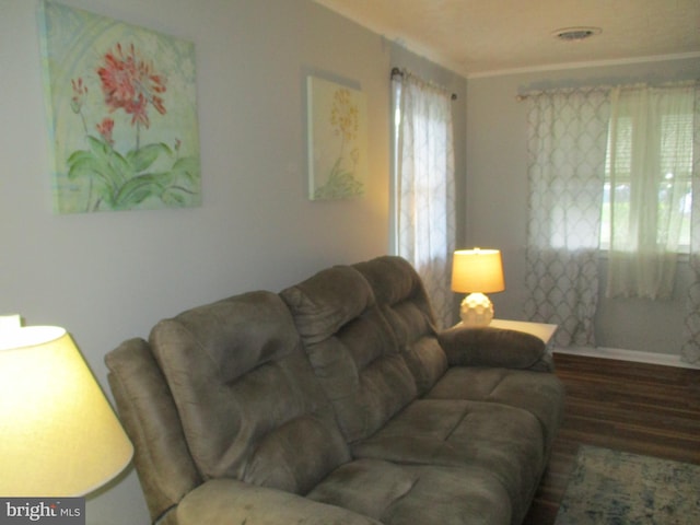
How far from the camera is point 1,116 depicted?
5.15 ft

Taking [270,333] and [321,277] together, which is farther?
[321,277]

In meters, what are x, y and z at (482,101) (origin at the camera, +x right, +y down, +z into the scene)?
(1.15, -1.40, 5.06)

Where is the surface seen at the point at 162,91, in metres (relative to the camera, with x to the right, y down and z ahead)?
(-0.65, -0.59, 2.02)

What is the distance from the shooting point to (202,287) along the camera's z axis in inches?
89.3

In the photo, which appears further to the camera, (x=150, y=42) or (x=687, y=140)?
(x=687, y=140)

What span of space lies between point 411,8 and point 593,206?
8.04ft

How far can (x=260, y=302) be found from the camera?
206 centimetres

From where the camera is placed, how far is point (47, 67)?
164cm

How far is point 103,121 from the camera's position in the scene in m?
1.81

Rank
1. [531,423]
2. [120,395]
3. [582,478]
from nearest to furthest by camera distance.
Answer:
1. [120,395]
2. [531,423]
3. [582,478]

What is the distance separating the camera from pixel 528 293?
16.5ft

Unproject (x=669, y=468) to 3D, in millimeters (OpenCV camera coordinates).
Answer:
(1616, 1041, 2941)

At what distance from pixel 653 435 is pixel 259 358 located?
8.36ft

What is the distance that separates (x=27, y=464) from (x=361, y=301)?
1.65m

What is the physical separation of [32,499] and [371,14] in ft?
9.46

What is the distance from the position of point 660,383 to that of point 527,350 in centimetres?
178

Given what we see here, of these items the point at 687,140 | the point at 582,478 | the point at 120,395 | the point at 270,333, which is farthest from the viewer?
the point at 687,140

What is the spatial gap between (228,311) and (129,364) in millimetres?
359

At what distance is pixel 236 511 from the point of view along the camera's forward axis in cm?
153

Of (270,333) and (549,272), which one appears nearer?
(270,333)

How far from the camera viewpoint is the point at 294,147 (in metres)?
2.76

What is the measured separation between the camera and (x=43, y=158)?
5.47 ft
